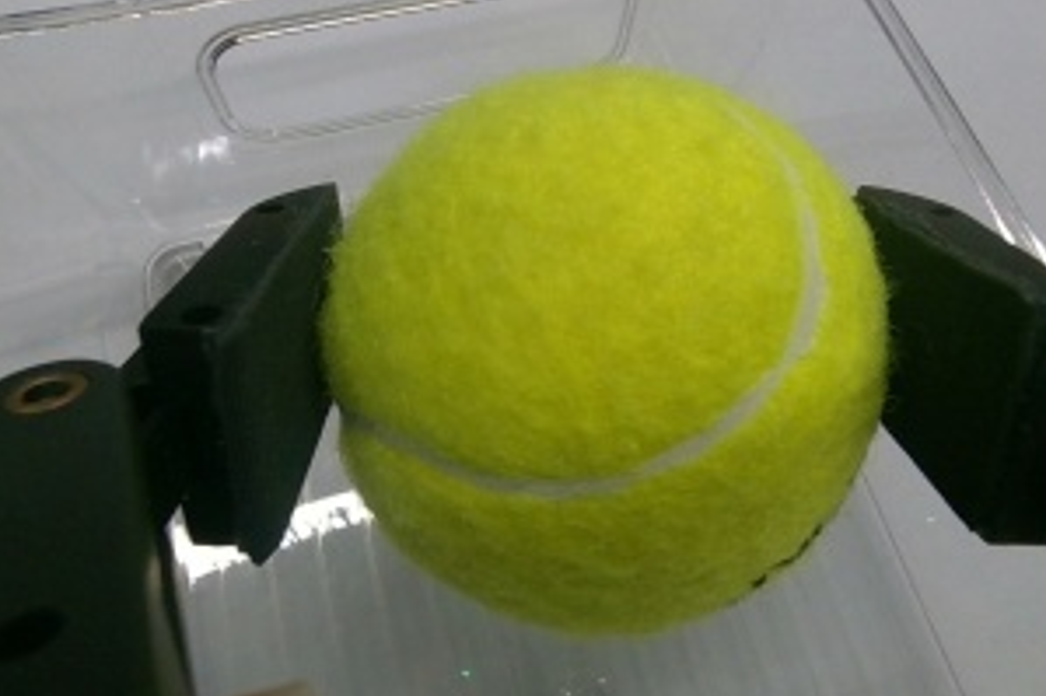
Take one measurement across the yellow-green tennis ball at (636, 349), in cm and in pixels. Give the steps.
Real span: about 6.5 cm
Edge pixels: (327, 349), (883, 349)
Span in the image = 883 - 327 = 556 px
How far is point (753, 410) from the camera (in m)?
0.075
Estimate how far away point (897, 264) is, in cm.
9.6
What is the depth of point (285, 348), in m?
0.087
